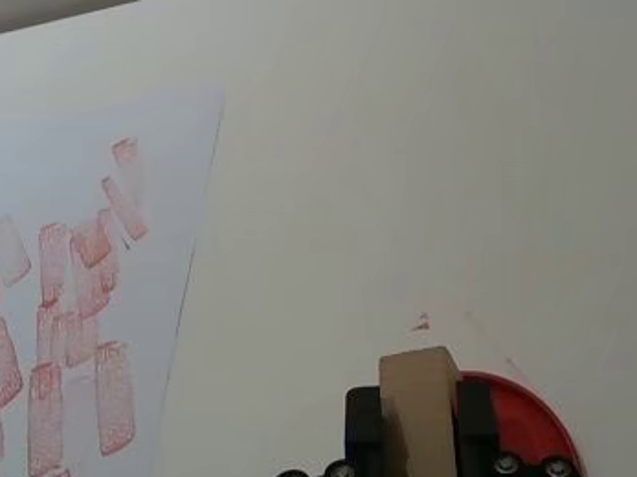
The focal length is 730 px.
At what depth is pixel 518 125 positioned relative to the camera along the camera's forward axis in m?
0.247

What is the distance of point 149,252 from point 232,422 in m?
0.078

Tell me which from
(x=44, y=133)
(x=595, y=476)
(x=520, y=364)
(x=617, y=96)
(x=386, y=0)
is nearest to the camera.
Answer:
(x=595, y=476)

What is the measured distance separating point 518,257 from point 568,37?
95 mm

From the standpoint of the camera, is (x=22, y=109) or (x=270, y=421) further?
(x=22, y=109)

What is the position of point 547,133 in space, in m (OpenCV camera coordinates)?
(0.079, -0.036, 0.241)

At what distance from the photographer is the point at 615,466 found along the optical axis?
17.9 cm

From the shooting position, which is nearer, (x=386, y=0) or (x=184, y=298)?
(x=184, y=298)

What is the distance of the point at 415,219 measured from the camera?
242mm

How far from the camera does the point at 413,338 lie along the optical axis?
0.219 meters

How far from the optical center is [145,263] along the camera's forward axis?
27.1 centimetres

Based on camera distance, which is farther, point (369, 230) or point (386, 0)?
point (386, 0)

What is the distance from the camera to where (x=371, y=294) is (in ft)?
0.763

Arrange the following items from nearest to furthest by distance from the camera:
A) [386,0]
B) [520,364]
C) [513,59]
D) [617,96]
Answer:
[520,364] < [617,96] < [513,59] < [386,0]

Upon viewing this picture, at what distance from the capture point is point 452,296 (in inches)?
8.75

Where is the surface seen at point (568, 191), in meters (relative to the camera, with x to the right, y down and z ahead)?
(0.081, -0.015, 0.227)

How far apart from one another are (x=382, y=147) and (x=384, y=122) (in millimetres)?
12

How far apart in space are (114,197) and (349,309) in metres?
0.116

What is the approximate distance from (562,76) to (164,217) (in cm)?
15.6

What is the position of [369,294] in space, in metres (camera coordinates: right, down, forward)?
(0.017, 0.018, 0.233)

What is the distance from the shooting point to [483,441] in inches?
6.08

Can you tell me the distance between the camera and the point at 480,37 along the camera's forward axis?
274 millimetres

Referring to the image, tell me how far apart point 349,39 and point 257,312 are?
0.124m
